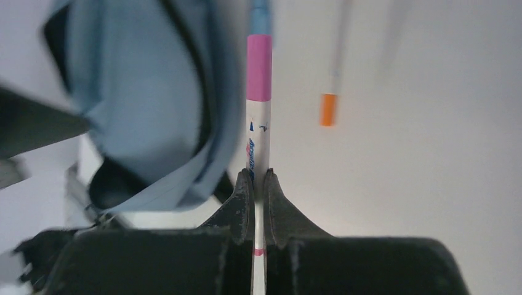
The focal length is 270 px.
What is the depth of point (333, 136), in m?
0.26
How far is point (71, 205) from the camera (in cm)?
68.5
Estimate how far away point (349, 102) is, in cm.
24.4
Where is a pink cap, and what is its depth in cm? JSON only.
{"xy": [258, 41], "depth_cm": 11.9}
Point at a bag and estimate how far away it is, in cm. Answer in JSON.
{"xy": [144, 55], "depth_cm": 29.4}
